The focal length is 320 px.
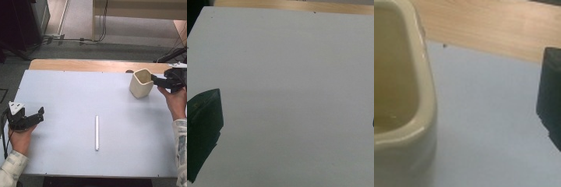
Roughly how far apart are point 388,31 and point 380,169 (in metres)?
0.077

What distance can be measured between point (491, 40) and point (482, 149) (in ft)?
0.414

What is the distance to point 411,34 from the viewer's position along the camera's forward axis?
13.8 centimetres

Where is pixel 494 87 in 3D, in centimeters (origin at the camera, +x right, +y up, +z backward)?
(2.0, 0.5, -26.2)

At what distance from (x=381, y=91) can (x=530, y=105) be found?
0.384ft

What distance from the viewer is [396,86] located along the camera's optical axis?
0.647 feet

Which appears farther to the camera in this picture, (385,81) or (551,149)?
(551,149)

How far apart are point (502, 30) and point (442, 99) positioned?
4.60 inches

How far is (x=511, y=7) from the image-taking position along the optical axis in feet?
1.137

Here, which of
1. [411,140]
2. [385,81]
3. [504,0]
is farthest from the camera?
[504,0]

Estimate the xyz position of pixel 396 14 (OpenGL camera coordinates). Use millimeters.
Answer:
(-34, 38, -150)

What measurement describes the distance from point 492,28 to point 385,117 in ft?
0.508

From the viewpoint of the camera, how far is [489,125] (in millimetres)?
243

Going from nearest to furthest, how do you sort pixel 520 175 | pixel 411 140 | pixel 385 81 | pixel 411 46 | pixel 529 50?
pixel 411 140 < pixel 411 46 < pixel 385 81 < pixel 520 175 < pixel 529 50

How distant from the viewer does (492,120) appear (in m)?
0.246

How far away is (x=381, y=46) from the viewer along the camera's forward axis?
170 millimetres

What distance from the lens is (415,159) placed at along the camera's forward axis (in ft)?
0.417

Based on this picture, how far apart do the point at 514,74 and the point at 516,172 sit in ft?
0.274

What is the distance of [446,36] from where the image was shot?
31.5cm

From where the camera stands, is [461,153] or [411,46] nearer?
[411,46]

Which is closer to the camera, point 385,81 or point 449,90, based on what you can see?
point 385,81

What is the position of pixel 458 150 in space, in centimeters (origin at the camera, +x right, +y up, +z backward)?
(-0.7, -4.0, -22.9)

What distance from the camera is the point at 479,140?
23.5 cm
